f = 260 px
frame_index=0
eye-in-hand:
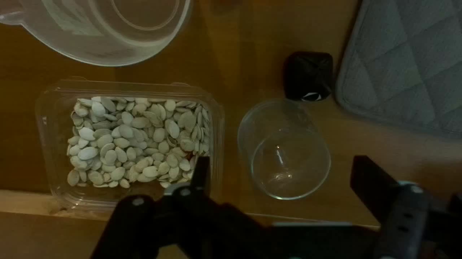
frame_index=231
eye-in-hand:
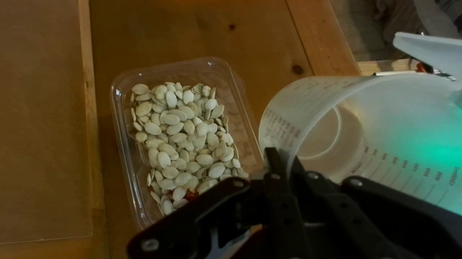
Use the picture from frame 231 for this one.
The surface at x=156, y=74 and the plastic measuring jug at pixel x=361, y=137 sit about 22.0 cm from each other.
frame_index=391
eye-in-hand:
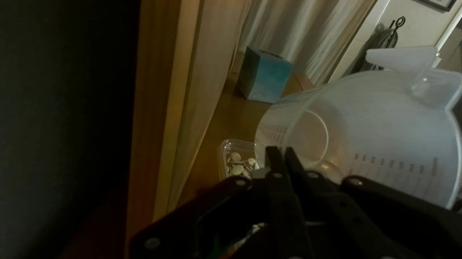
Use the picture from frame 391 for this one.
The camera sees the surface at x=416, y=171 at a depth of 19.7 cm.
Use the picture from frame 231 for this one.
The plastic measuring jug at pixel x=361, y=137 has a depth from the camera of 21.2 cm.
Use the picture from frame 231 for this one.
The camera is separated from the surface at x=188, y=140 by 30.3 cm.
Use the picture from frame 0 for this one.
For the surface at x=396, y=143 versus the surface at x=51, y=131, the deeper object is the surface at x=396, y=143.
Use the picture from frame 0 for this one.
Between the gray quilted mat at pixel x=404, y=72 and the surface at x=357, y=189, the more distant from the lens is the gray quilted mat at pixel x=404, y=72.
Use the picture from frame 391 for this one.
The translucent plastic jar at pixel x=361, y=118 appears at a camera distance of 21.6 cm.
